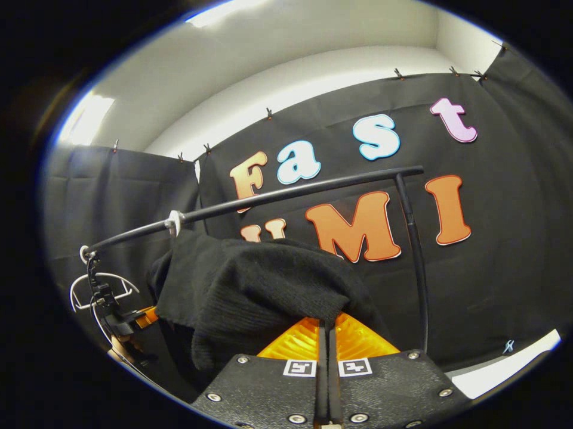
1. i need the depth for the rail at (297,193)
31.9 centimeters
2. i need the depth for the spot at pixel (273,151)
110.8 centimeters
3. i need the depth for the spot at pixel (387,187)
74.1 centimeters
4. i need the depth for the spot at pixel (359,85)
85.5 centimeters
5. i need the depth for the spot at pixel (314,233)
89.6 centimeters
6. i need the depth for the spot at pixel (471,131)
51.7 centimeters
